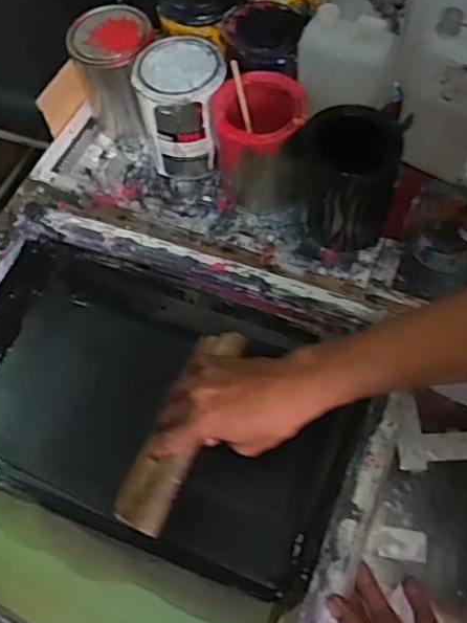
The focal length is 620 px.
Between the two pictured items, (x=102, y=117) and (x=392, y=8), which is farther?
(x=102, y=117)

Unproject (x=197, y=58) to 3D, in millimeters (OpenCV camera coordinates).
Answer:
(-43, -303, 705)

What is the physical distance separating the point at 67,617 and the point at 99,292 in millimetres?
324

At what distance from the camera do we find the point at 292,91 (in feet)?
2.26

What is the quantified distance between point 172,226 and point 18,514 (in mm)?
361

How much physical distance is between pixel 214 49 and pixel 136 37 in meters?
0.10

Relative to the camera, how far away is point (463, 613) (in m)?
0.58

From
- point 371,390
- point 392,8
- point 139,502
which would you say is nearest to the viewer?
point 371,390

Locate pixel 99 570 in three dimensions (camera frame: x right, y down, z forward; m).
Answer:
(-0.117, 0.221, 0.580)

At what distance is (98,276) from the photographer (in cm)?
73.9

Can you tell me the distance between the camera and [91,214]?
0.80 m

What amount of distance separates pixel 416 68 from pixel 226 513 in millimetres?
491

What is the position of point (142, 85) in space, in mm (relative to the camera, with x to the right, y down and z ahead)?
(-105, -263, 688)

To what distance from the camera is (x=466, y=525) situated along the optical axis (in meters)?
0.62

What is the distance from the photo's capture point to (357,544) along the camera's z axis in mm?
523

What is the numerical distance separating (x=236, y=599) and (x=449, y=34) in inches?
22.95

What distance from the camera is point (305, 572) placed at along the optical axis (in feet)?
1.80

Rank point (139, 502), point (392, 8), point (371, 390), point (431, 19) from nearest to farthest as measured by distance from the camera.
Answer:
point (371, 390) → point (139, 502) → point (431, 19) → point (392, 8)

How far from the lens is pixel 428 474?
644 mm

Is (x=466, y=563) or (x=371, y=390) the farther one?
(x=466, y=563)

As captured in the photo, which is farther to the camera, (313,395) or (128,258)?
(128,258)

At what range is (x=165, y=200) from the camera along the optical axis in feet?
2.62

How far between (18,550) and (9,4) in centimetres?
125.1
